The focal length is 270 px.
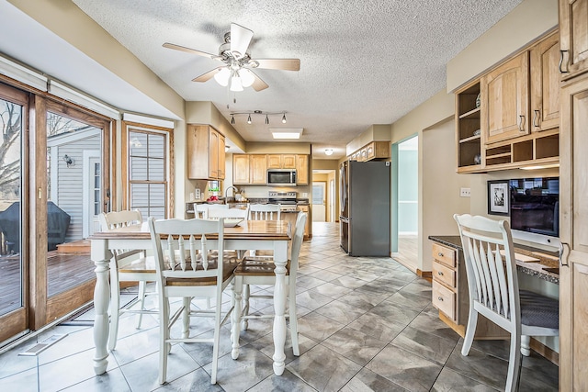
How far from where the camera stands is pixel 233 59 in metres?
2.13

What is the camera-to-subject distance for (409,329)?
2.26 meters

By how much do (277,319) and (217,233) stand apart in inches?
26.5

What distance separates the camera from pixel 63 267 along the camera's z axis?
262 cm

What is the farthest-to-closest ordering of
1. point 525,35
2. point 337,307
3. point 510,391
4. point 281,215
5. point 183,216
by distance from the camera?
1. point 281,215
2. point 183,216
3. point 337,307
4. point 525,35
5. point 510,391

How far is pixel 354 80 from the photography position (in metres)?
3.01

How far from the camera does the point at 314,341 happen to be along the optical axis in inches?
80.6

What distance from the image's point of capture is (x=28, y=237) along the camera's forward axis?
85.0 inches

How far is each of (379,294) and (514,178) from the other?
68.5 inches

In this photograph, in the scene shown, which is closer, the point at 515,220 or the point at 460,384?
the point at 460,384

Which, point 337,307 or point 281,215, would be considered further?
point 281,215

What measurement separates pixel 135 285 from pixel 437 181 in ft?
13.9

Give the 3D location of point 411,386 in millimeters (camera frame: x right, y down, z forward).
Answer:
(694, 1126, 1581)

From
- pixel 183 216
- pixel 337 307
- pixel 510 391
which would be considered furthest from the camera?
pixel 183 216

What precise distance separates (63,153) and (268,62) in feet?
7.17

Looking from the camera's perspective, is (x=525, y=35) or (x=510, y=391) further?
(x=525, y=35)

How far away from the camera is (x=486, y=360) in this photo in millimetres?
1830

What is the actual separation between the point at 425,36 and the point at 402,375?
8.19ft

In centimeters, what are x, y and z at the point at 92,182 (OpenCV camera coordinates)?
(-223, -15, 295)

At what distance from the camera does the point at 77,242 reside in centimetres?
279

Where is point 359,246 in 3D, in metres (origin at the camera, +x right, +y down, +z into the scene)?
(1.20, 0.92, 4.87)

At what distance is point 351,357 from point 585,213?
5.01 feet

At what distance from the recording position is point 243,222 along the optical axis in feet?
7.82
